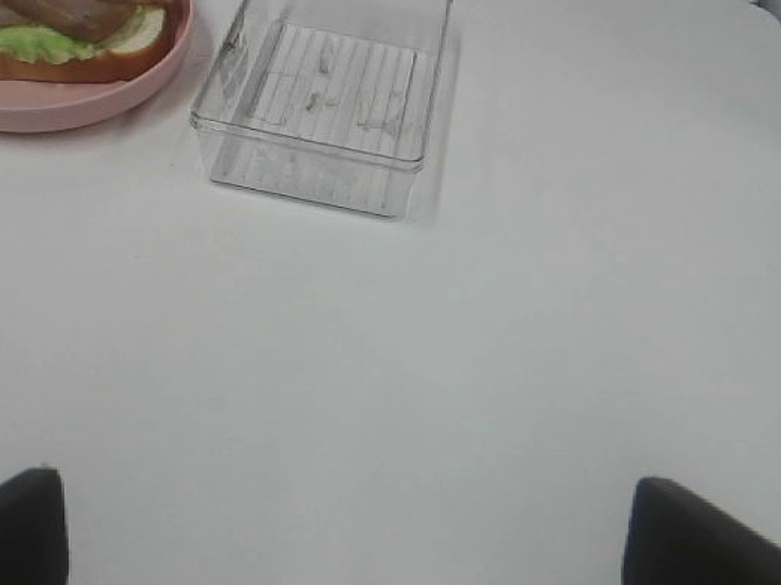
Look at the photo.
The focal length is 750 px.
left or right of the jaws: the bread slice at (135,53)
left
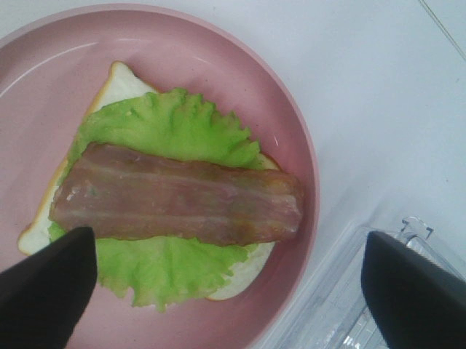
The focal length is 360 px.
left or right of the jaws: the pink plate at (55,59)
left
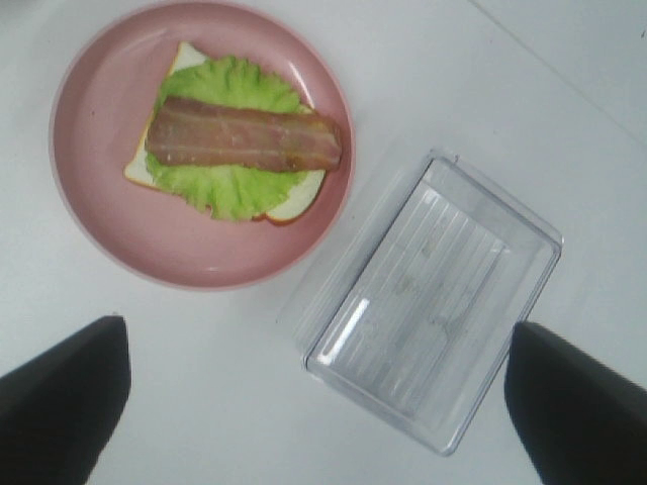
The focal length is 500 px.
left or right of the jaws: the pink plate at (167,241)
left
